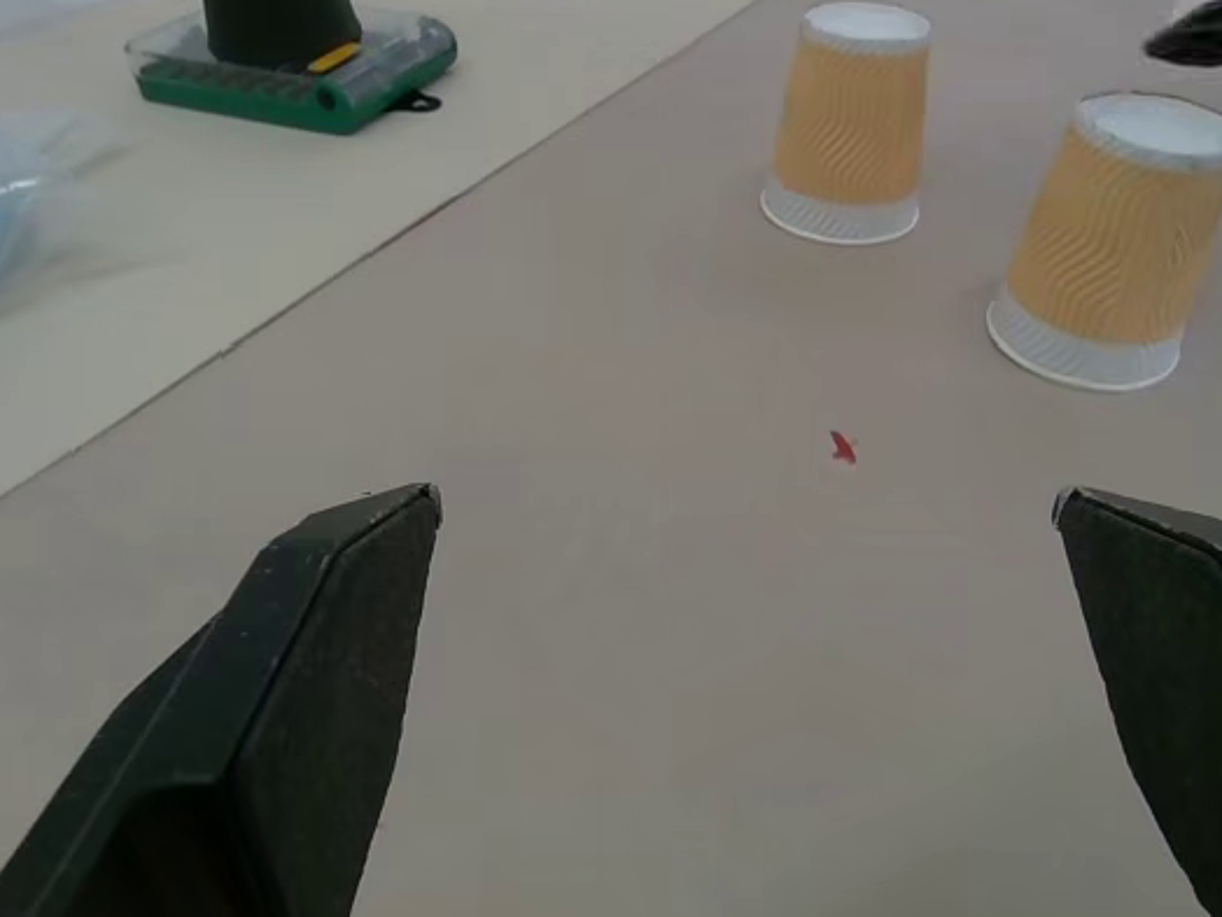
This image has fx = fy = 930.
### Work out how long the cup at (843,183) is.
about 3.8 inches

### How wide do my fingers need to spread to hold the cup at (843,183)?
about 2.2 inches

